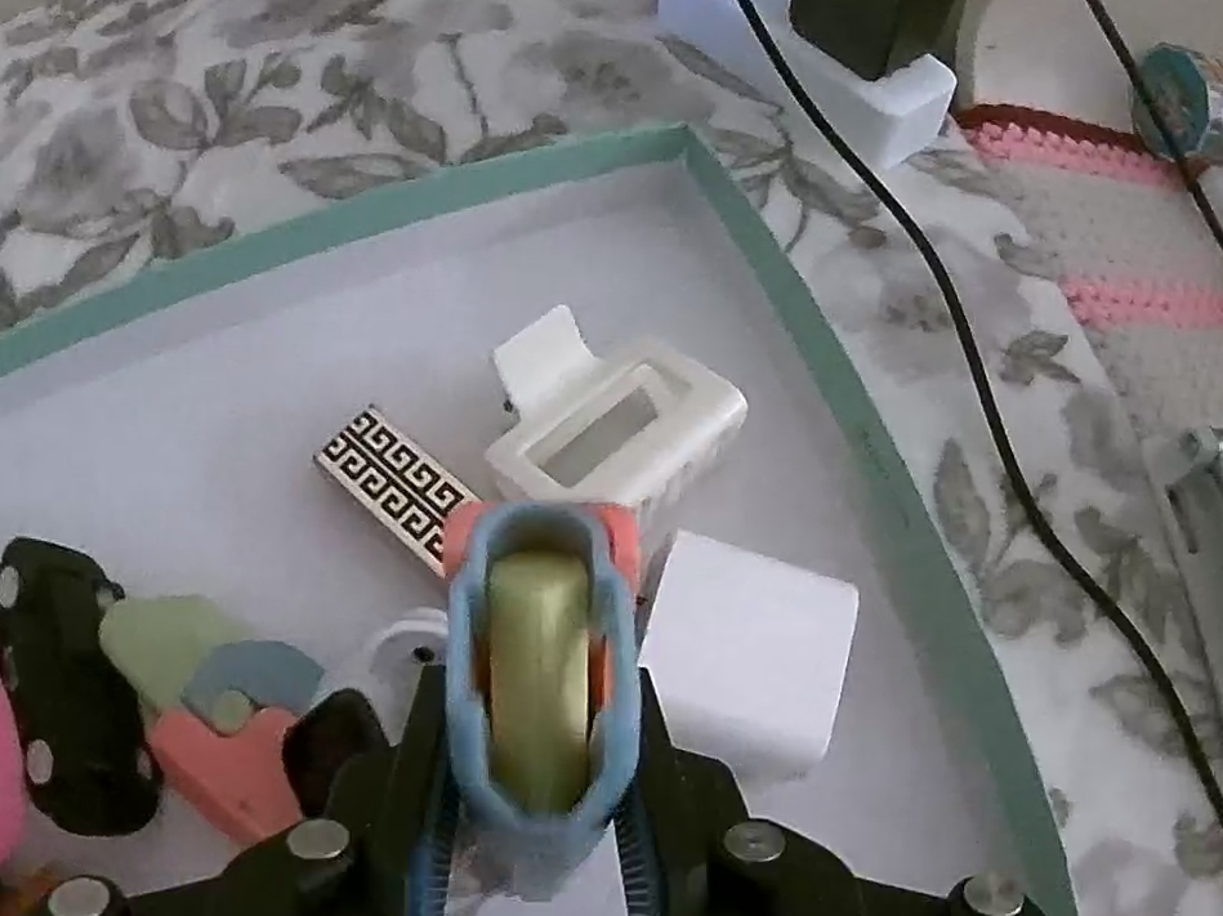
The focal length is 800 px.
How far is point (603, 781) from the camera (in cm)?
8.2
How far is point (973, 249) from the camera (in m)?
0.219
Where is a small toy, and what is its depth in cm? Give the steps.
Position in the image: (392, 477)
Endpoints: (375, 516), (431, 456)
Size in pixels = √((431 − 375)² + (516 − 456)²) = 82 px
Real size ≈ 1.8 cm
Depth = focal length × real size ÷ size in pixels = 800 × 1.8 ÷ 82 = 17.6 cm
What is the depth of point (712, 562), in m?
0.149
